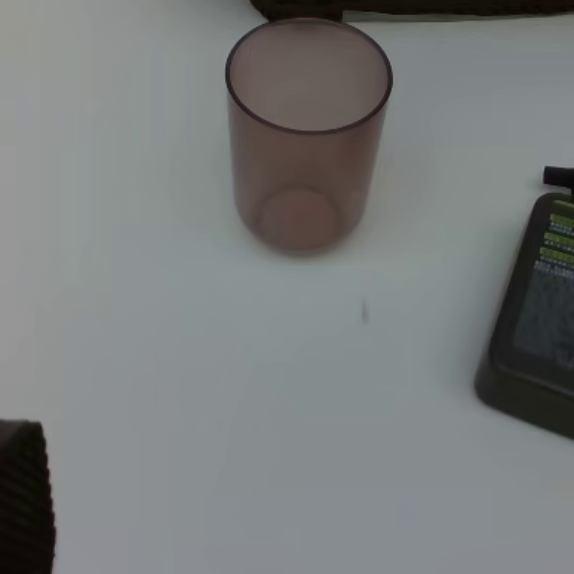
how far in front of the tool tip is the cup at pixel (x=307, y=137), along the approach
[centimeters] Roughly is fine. 24 cm more.
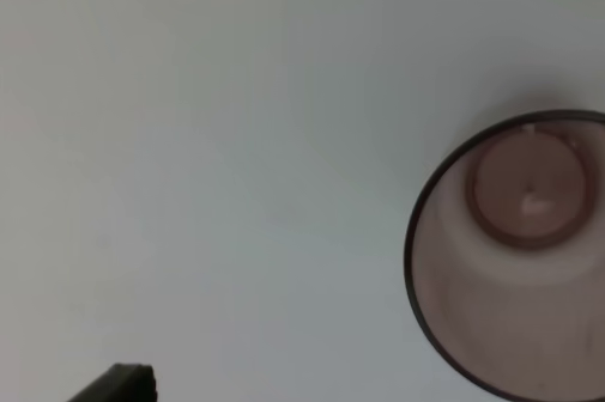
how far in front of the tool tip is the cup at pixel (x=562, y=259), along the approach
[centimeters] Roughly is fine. 13 cm more.
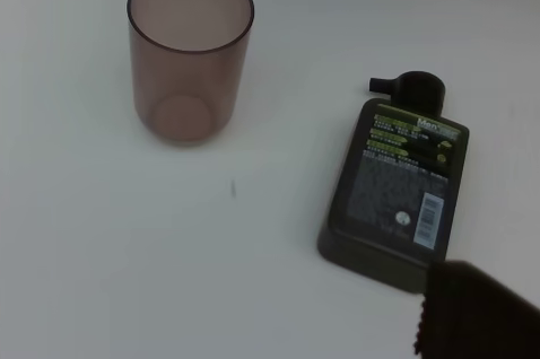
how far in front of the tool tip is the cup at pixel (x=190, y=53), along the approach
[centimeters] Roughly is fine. 24 cm more.
